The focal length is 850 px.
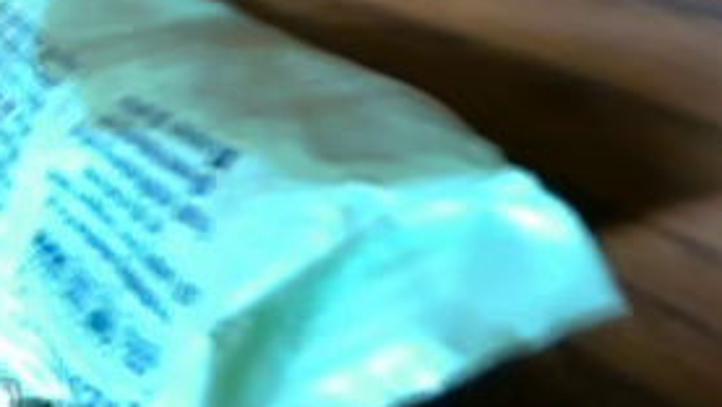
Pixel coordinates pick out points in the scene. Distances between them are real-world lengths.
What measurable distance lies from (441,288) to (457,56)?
2.1 cm

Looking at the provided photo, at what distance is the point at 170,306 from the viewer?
6.9 cm

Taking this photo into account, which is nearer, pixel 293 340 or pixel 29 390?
pixel 293 340

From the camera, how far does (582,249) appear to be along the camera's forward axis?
0.209ft

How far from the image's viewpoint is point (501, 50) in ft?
0.23

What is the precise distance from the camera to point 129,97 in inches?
3.14

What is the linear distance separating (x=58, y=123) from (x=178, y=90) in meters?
0.01

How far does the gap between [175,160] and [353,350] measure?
2.2 cm

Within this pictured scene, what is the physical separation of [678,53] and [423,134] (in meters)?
0.02

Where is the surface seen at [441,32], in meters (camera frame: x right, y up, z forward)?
(0.007, 0.015, 0.075)

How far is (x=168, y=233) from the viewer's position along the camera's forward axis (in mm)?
71

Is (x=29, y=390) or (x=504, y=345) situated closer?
(x=504, y=345)

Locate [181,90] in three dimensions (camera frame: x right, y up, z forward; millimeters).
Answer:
(-17, 11, 78)

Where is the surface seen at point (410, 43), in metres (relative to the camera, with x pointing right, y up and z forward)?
(0.004, 0.014, 0.077)

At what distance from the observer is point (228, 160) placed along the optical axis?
70 millimetres

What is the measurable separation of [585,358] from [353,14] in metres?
0.04

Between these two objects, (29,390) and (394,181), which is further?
(29,390)

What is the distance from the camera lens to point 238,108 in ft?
0.24

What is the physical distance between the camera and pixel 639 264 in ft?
0.23

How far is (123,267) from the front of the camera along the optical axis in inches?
2.87
